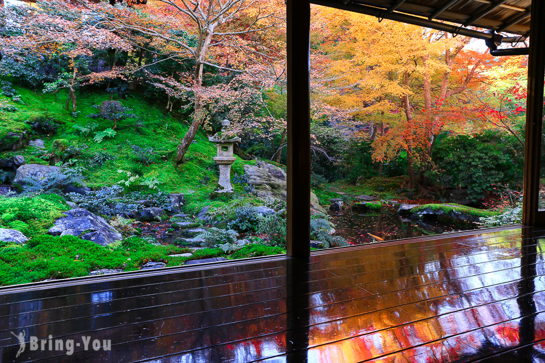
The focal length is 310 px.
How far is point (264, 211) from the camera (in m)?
4.94
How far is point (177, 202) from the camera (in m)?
4.98
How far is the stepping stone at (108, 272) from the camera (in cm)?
346.9
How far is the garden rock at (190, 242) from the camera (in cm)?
436.7
